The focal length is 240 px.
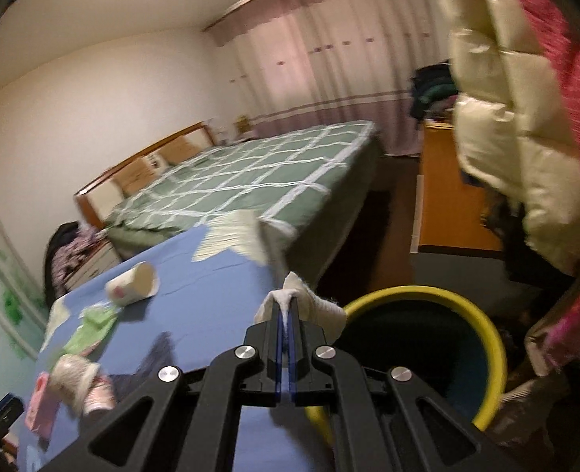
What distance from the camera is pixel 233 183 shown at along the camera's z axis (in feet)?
4.687

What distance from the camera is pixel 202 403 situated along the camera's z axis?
0.172 feet

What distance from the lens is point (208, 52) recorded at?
276.9 centimetres

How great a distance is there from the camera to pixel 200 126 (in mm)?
2872

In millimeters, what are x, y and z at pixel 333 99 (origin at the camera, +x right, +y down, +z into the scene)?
(544, -1669, 2604)

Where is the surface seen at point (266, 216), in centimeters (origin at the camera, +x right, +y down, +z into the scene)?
(-8.6, -7.1, 88.2)

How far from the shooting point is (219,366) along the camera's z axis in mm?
69

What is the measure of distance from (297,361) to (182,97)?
3459mm

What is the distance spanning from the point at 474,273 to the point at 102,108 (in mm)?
3198

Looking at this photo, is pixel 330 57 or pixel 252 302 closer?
pixel 252 302

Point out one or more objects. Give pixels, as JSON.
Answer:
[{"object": "yellow-rimmed bin", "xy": [493, 341]}, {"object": "crumpled white tissue", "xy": [316, 304]}]

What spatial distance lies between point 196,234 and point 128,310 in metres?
0.205

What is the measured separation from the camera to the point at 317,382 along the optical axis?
0.223ft

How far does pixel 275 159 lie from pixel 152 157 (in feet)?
5.518

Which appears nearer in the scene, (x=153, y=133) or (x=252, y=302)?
(x=252, y=302)

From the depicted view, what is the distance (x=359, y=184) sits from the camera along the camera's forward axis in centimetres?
145.2

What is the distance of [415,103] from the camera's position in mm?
1758

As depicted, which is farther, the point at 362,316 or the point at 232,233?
the point at 232,233
